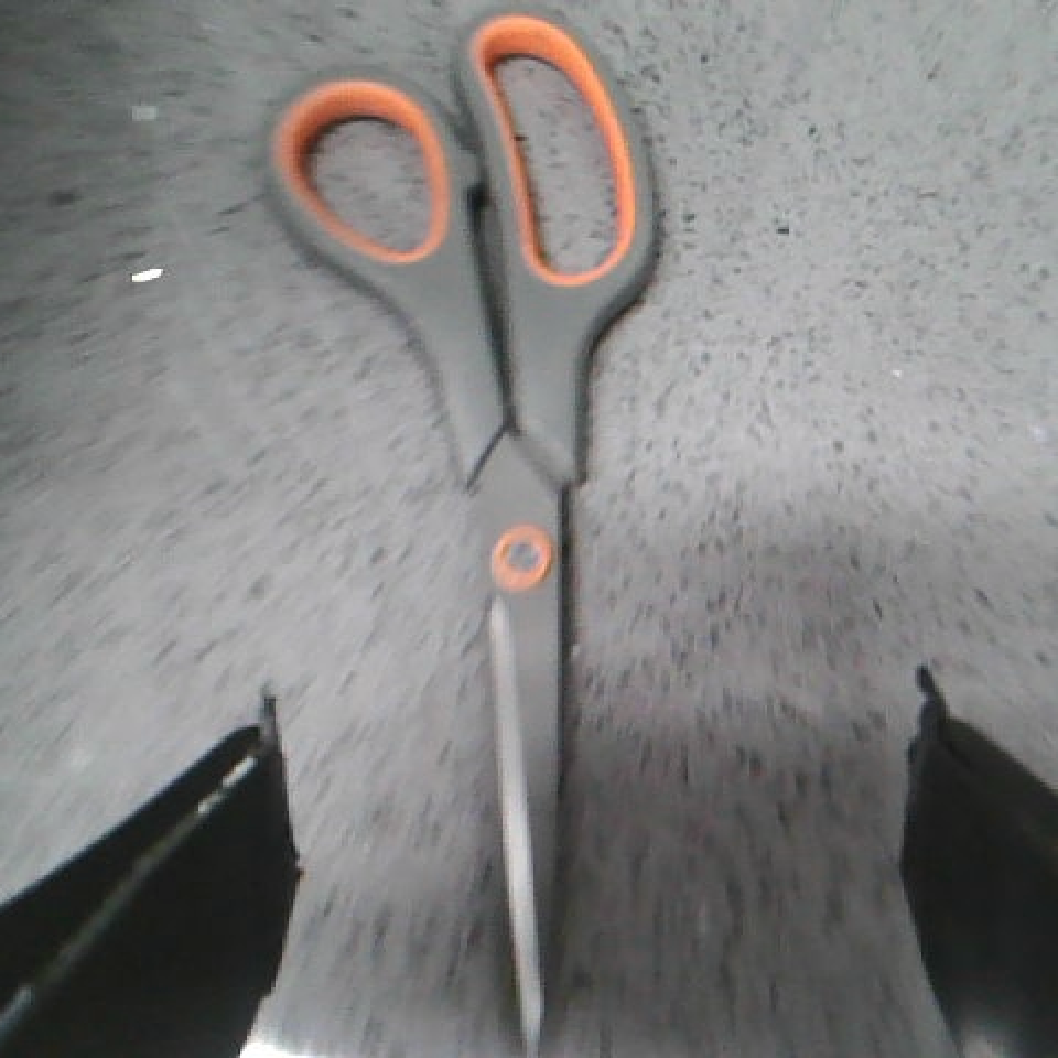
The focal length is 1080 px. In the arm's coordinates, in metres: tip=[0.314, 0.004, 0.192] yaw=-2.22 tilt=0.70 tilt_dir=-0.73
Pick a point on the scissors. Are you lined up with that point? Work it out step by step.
Scissors: at (514, 384)
Spot straight below the gripper: (582, 834)
Error right in the image ≈ -0.013 m
Error up in the image ≈ 0.083 m
Image right, in the arm's axes = (cos(yaw), sin(yaw)) = (cos(-2.22), sin(-2.22)) = (-0.605, -0.797)
Image up, in the arm's axes = (-sin(yaw), cos(yaw)) = (0.797, -0.605)
Move = error right * image right + error up * image up = -0.013 * (-0.605, -0.797) + 0.083 * (0.797, -0.605) = (0.074, -0.040) m
Goal = tip + move = (0.314, 0.004) + (0.074, -0.040) = (0.388, -0.036) m
Distance to move = sqrt(0.074^2 + (-0.040)^2) = 0.084 m
Lined up (within 0.02 m)? 0.084 >= 0.02, so no
